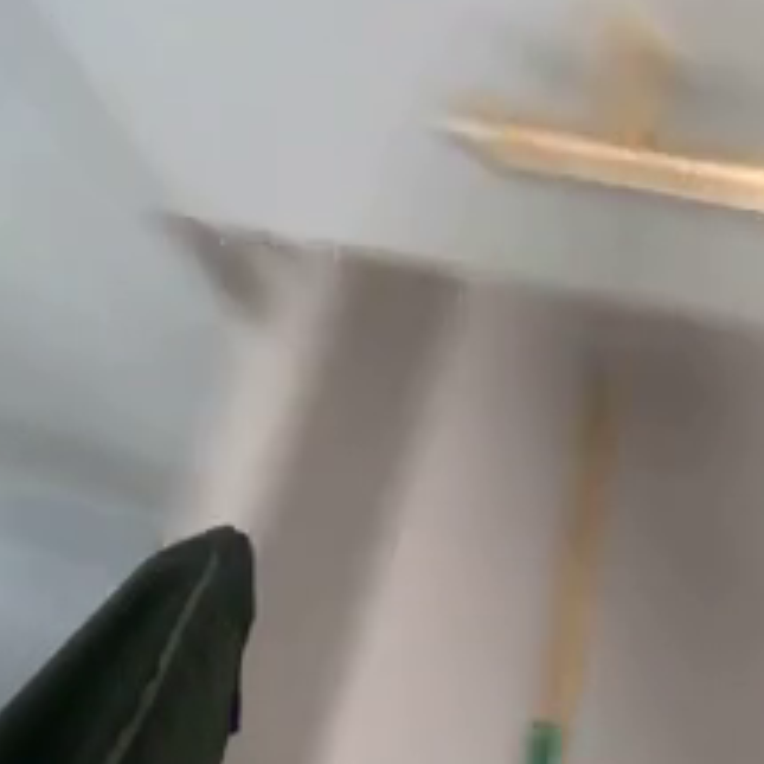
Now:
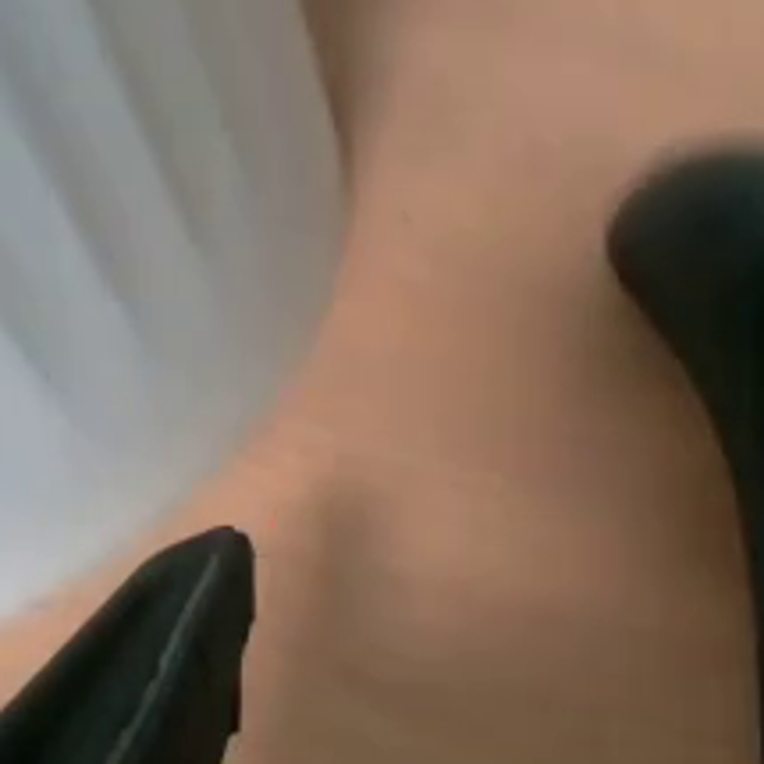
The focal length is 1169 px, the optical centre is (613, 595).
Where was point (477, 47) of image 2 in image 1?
out of view
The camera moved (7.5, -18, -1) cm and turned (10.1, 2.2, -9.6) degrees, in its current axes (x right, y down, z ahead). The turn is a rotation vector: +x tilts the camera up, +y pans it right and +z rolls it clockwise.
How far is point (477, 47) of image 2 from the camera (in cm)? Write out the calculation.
Same point in image 1: out of view, so can't triangulate
Estimated depth: about 25.5 cm
